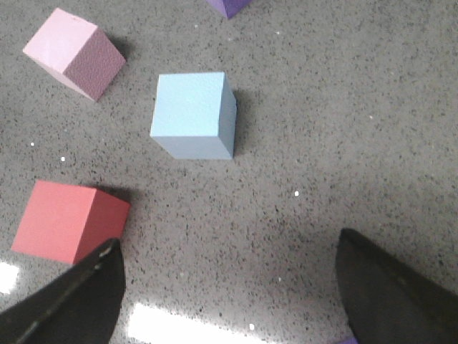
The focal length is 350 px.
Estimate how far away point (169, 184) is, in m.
0.34
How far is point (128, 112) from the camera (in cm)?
38.3
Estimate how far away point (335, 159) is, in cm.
31.9
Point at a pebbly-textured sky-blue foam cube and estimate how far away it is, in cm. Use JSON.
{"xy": [193, 125], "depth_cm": 28.7}
